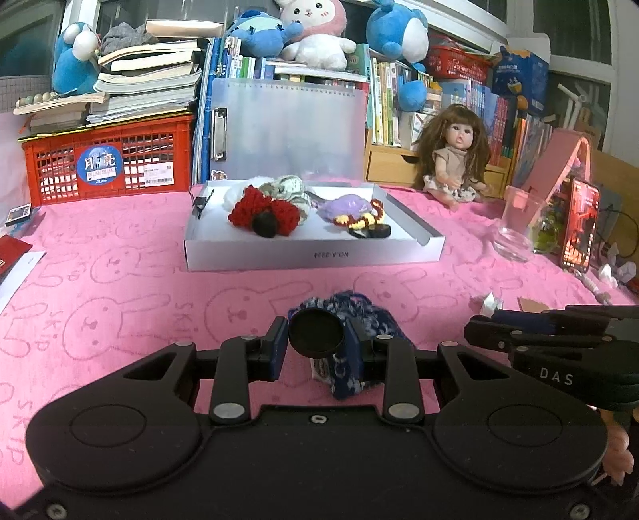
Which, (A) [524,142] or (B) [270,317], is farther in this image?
(A) [524,142]

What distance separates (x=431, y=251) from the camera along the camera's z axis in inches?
13.79

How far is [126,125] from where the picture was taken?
418 mm

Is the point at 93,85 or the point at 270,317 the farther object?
the point at 93,85

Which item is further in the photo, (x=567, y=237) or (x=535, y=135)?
(x=535, y=135)

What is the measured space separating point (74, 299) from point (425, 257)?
398 mm

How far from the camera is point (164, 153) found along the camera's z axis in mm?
481

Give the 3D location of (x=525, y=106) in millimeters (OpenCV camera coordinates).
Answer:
(641, -452, 675)

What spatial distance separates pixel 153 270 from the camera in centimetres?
27.9

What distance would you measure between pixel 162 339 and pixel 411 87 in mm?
706

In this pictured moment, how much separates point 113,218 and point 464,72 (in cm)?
92.0

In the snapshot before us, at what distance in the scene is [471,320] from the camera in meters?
0.212

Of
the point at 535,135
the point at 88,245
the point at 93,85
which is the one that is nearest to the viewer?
the point at 88,245

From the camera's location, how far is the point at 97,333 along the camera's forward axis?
0.190 metres

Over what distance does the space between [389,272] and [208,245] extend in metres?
0.195

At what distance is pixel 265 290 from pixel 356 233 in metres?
0.167

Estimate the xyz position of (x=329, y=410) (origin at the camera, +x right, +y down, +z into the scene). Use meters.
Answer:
(0.003, 0.037, 0.063)

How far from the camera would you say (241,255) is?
11.57 inches

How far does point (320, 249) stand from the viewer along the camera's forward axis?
311 mm

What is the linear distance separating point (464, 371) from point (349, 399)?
125mm

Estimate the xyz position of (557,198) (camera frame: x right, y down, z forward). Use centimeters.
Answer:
(44.3, -10.0, 41.3)

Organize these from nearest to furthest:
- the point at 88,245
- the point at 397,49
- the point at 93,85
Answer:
the point at 88,245, the point at 93,85, the point at 397,49

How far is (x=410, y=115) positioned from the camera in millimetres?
649
